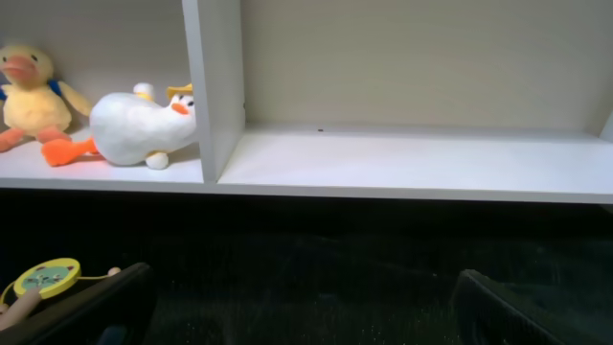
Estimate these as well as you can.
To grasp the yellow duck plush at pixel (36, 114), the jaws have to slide left.
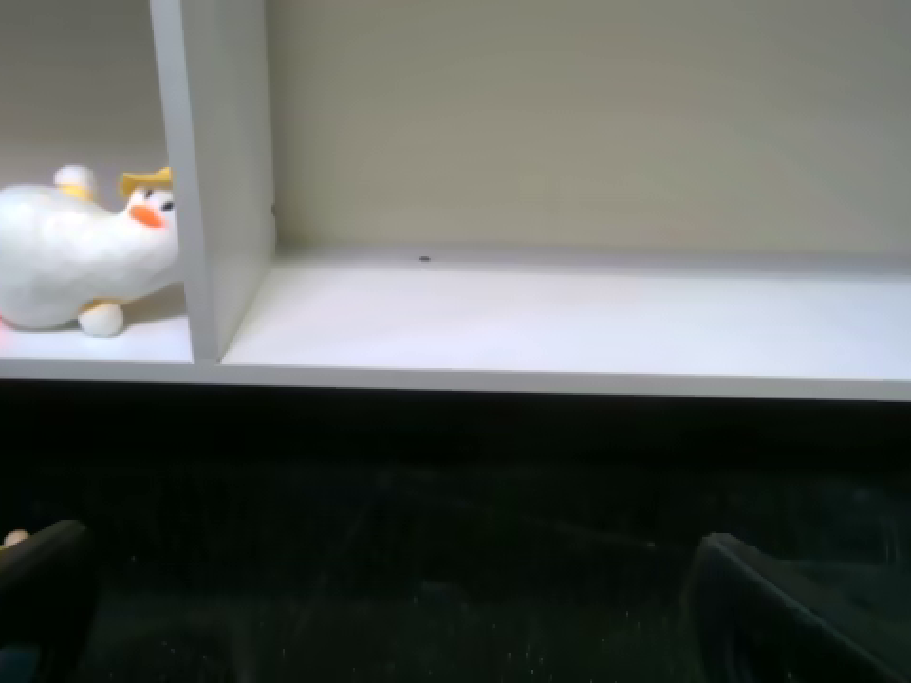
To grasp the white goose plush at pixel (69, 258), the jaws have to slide left.
